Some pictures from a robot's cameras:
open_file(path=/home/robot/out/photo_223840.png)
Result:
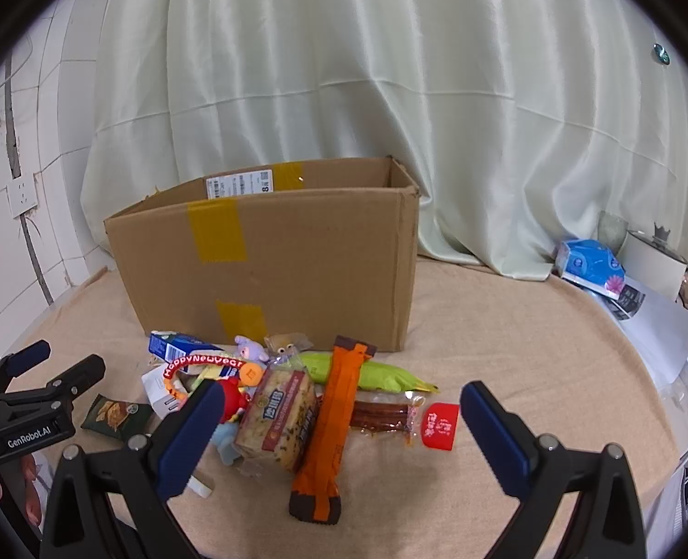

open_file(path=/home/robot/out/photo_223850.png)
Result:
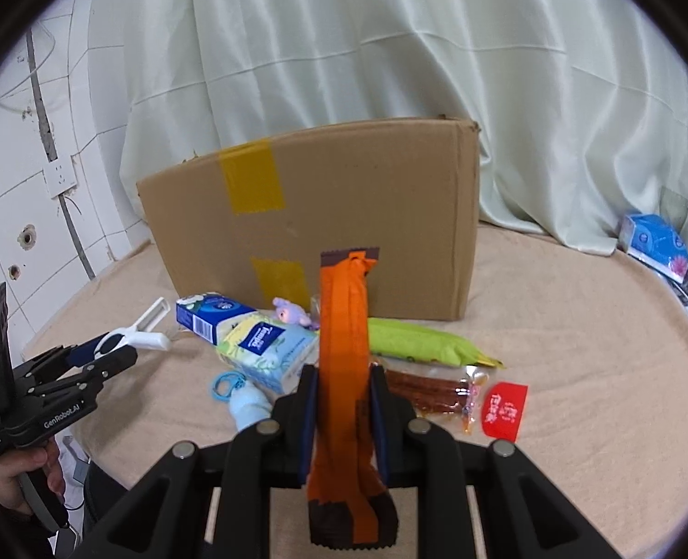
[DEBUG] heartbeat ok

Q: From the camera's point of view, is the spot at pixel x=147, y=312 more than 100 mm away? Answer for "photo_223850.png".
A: Yes
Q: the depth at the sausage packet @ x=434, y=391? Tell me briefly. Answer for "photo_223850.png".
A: The camera is 166 mm from the sausage packet @ x=434, y=391.
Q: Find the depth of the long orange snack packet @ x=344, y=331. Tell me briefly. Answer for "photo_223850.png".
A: 116 mm, roughly.
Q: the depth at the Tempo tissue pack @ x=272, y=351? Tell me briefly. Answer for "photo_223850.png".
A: Approximately 194 mm.
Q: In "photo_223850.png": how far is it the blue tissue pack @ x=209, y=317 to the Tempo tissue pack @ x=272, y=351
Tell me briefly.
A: Approximately 72 mm.
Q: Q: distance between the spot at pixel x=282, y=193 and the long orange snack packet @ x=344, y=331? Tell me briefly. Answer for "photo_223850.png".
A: The distance is about 130 mm.
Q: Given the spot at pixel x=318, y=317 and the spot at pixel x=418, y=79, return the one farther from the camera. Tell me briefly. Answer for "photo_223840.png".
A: The spot at pixel x=418, y=79 lies farther out.
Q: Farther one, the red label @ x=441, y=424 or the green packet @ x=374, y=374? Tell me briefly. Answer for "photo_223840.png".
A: The green packet is further away.
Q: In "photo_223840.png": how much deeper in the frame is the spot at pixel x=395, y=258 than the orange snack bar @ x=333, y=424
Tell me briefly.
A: The gap is 46 mm.
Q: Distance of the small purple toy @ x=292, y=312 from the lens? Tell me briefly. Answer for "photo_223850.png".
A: Roughly 238 mm from the viewpoint.
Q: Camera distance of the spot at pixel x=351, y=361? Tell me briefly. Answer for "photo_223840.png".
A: Depth: 215 mm.
